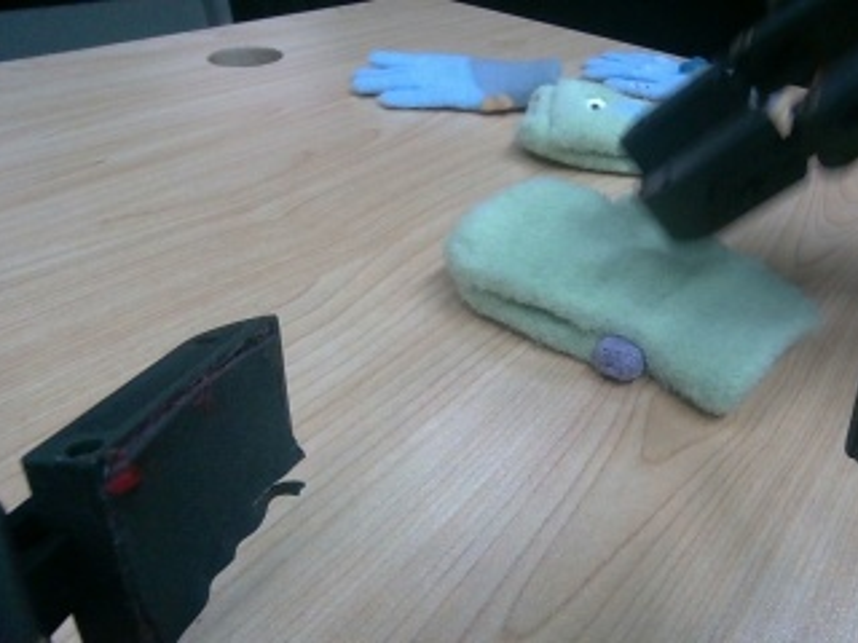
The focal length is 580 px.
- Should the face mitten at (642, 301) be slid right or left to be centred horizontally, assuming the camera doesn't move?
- left
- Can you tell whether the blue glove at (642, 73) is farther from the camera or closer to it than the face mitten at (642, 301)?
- farther
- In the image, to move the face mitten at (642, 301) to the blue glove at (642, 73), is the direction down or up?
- up
